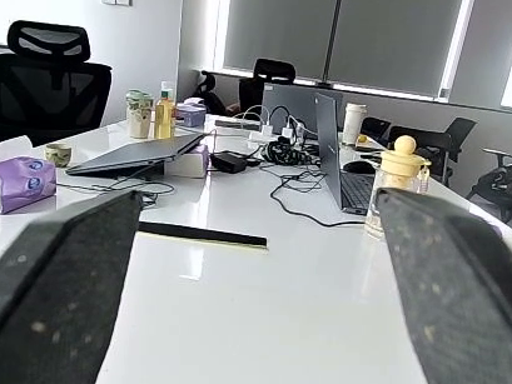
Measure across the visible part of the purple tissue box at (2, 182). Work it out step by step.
True size: about 8.0 cm
Edges: (0, 162), (7, 212)
Apparent size = sqrt((7 - 0)^2 + (212 - 162)^2) = 50 px
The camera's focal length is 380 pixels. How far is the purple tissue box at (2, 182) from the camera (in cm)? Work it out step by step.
Depth = focal length * true size / apparent size = 380 * 8.0 / 50 = 60.8 cm
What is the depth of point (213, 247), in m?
0.57
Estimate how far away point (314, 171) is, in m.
1.10
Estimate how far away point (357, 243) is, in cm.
65.2
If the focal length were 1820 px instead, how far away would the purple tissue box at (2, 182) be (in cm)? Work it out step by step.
Depth = focal length * true size / apparent size = 1820 * 8.0 / 50 = 291.2 cm
